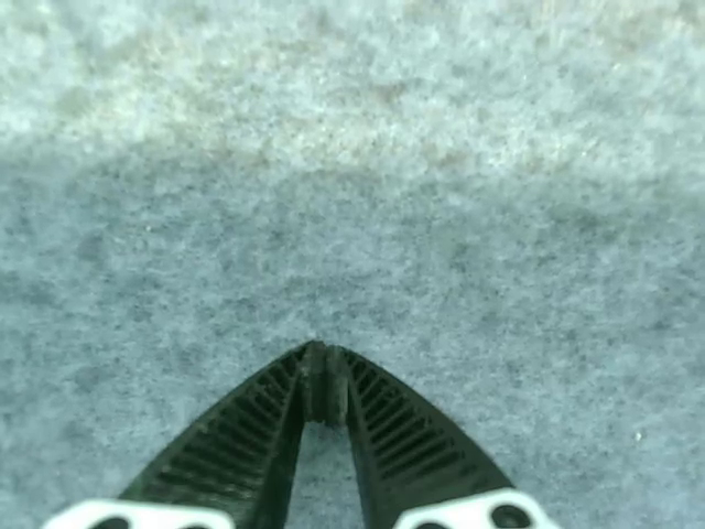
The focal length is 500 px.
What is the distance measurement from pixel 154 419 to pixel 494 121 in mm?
109

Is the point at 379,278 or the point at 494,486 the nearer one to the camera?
the point at 494,486

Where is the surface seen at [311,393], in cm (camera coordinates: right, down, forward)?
(-1.2, 2.8, 10.7)

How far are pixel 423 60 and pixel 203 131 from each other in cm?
5.2

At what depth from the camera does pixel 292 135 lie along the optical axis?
4.48 inches

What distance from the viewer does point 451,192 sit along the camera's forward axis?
116 millimetres

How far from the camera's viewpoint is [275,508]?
85mm

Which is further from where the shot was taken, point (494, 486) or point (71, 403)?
point (71, 403)

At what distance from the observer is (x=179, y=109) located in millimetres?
113

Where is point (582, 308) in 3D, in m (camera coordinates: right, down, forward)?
(0.052, 0.010, 0.120)

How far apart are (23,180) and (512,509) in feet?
0.402

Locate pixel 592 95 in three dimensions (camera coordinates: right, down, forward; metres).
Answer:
(0.051, -0.038, 0.113)

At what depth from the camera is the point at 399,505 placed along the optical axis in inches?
2.98

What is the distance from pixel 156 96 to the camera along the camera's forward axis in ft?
0.369

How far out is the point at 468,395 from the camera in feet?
0.406

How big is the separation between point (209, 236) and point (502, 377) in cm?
7.9

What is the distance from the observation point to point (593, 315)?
12.1 cm

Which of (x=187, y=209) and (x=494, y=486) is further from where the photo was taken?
(x=187, y=209)

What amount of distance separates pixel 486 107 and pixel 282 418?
0.080m

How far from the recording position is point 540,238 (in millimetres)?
118

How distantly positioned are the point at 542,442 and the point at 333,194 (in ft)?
0.266
